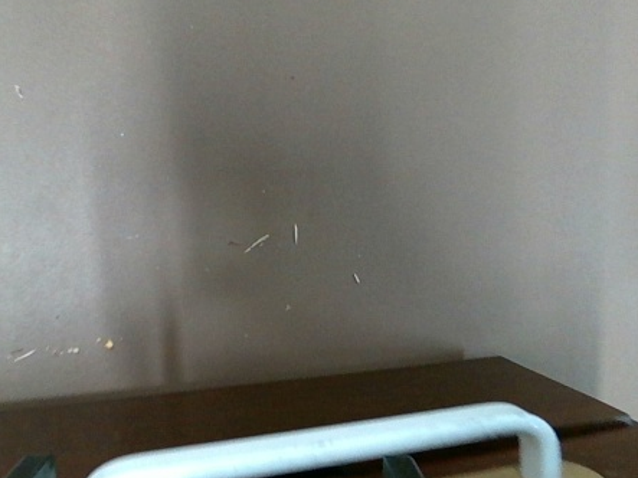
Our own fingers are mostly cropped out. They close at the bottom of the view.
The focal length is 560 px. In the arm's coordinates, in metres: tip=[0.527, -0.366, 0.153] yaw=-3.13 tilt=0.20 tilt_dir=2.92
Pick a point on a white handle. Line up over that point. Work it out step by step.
White handle: pixel (153, 472)
Where the gripper would land: (218, 463)
Error right in the picture ~ -0.019 m
Error up in the picture ~ -0.002 m
Picture right, in the arm's axes = (cos(yaw), sin(yaw)) = (cos(-3.13), sin(-3.13)) = (-1.000, -0.012)
Picture up, in the arm's axes = (-sin(yaw), cos(yaw)) = (0.012, -1.000)
Move = error right * picture right + error up * picture up = -0.019 * (-1.000, -0.012) + (-0.002) * (0.012, -1.000) = (0.019, 0.002) m
Goal = tip + move = (0.527, -0.366) + (0.019, 0.002) = (0.546, -0.364) m
Length of the move = sqrt(0.019**2 + 0.002**2) = 0.019 m
Lined up before the move (within 0.02 m)? 0.019 < 0.02, so yes
